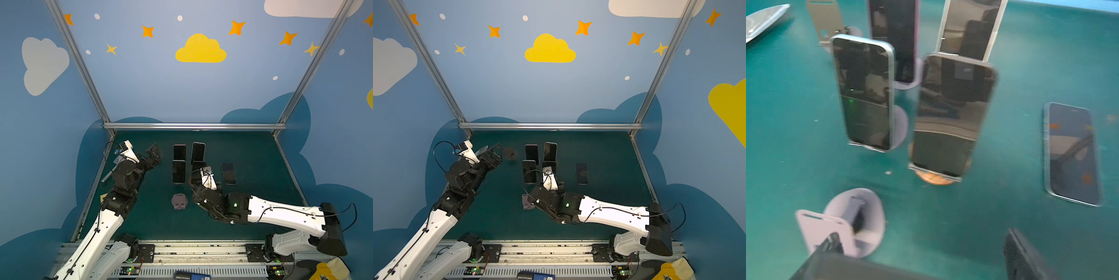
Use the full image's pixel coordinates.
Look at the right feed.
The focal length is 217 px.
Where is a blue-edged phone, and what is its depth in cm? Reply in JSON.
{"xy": [863, 91], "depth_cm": 25.9}
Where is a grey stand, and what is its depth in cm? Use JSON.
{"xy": [825, 18], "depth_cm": 39.8}
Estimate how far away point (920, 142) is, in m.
0.26
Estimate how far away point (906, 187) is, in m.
0.32
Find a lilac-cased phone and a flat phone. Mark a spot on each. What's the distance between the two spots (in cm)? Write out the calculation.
Lilac-cased phone: pixel (892, 28), depth ≈ 31.0 cm
Flat phone: pixel (1073, 155), depth ≈ 32.5 cm
Gap across the image ≈ 32.0 cm
Depth gap = 32.5 - 31.0 = 1.5 cm
Distance = sqrt(gap across the image^2 + depth gap^2) = sqrt(32.0^2 + 1.5^2) = 32.0 cm
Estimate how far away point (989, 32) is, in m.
0.29
